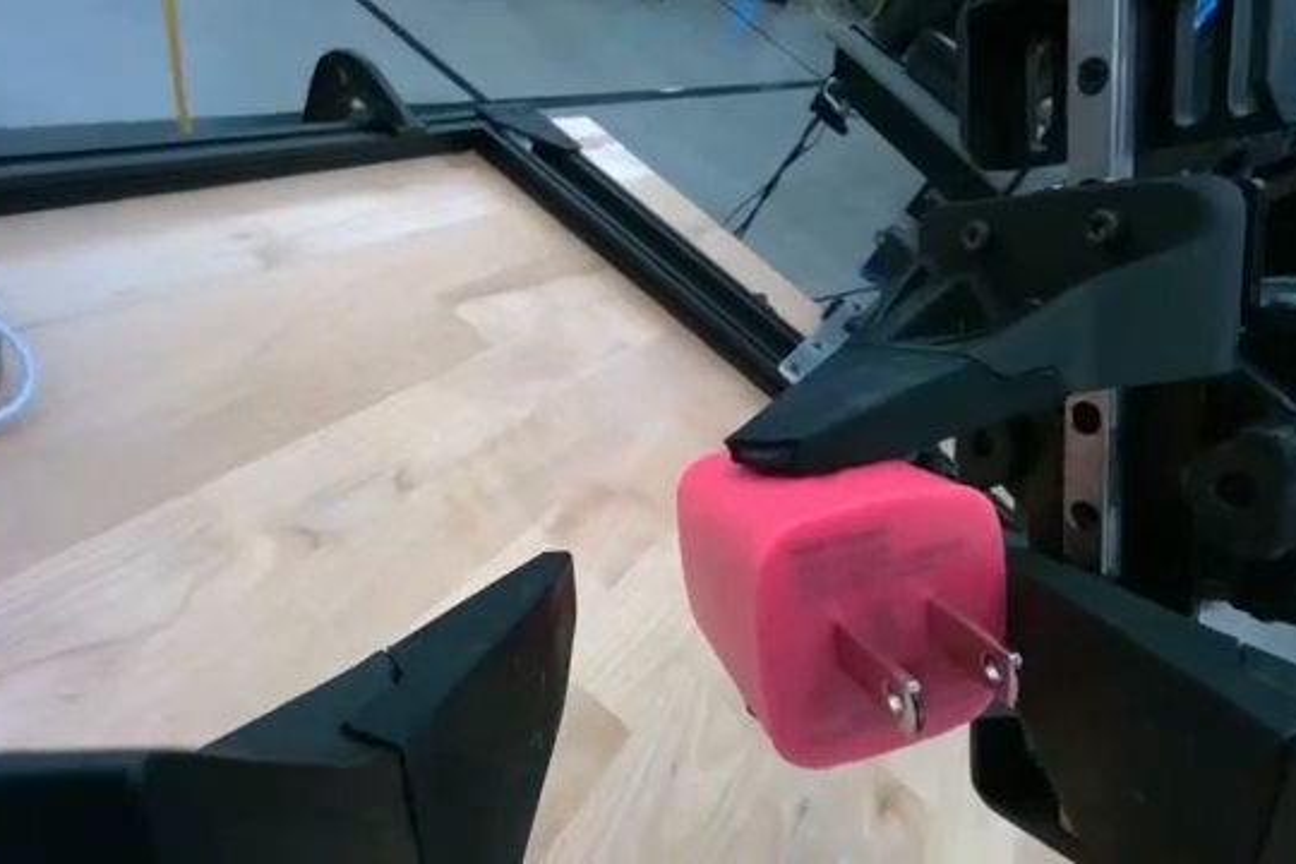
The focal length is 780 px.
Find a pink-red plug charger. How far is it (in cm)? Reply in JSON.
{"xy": [838, 596], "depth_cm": 9.6}
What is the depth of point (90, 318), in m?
0.32
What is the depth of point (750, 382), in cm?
55.0
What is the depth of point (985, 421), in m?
0.12
